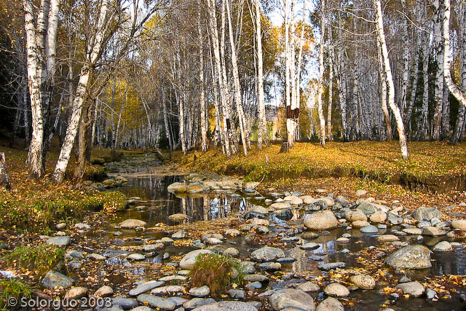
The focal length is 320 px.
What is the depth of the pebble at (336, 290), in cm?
450.0
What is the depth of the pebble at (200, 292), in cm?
457.8
